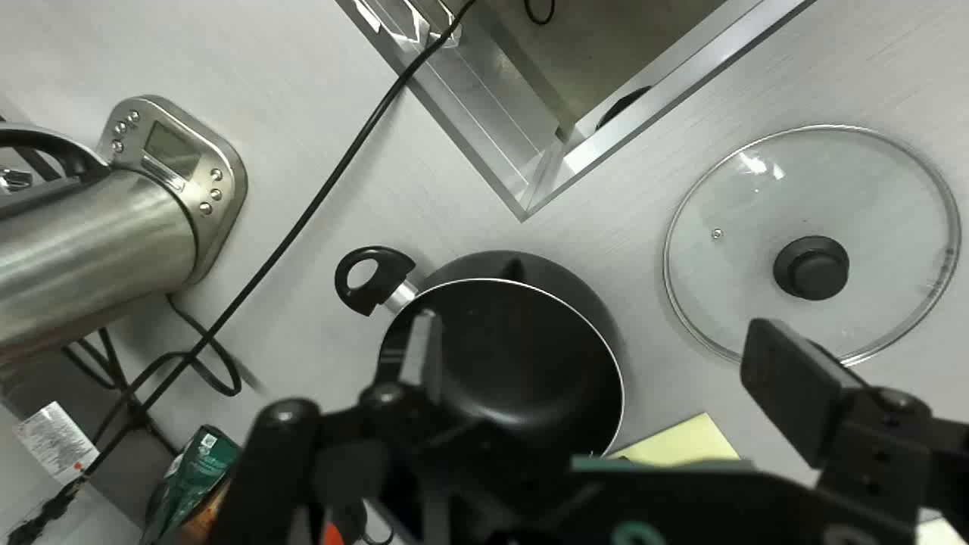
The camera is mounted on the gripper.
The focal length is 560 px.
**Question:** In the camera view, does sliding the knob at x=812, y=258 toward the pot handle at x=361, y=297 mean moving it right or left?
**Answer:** left

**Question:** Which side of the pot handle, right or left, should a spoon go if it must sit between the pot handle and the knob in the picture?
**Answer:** right

